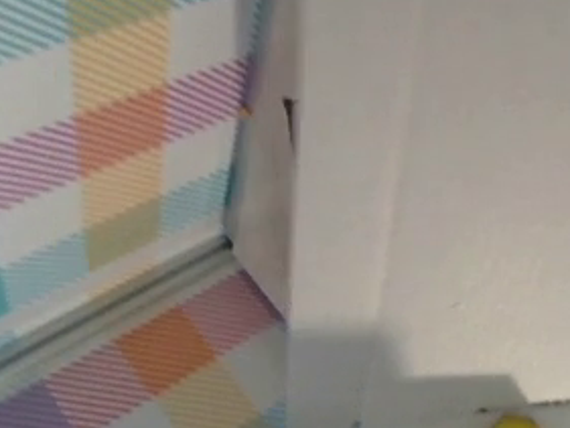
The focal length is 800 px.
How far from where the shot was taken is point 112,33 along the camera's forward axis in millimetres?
658

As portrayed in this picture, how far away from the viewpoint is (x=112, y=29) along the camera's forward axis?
0.654m

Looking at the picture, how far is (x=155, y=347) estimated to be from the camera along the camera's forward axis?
3.239ft

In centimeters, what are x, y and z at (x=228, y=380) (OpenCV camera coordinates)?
(-6.4, 19.7, 97.5)

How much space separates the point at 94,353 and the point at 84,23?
46.3cm

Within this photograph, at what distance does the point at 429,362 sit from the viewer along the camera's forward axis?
0.273 metres

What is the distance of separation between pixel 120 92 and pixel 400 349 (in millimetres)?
511

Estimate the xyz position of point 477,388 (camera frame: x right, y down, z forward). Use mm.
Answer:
(70, 64, 286)

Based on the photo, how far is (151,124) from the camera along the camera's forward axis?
0.784 meters

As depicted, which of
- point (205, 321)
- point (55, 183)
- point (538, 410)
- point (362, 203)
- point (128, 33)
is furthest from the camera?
point (205, 321)

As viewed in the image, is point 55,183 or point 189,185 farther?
point 189,185

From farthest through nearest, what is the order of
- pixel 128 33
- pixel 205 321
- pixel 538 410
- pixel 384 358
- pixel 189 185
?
pixel 205 321 → pixel 189 185 → pixel 128 33 → pixel 538 410 → pixel 384 358

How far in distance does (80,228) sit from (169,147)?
4.80 inches

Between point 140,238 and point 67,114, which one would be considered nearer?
point 67,114

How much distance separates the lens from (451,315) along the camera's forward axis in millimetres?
259

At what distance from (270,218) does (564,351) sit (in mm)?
623

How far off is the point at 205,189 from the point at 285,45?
271mm

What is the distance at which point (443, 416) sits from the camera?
0.294m

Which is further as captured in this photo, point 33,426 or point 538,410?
point 33,426

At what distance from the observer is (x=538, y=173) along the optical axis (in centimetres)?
22.5

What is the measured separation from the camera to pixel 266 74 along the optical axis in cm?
76.1

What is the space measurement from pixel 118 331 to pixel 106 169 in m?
0.267

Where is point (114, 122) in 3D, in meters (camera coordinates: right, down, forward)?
(-0.151, -0.083, 0.748)
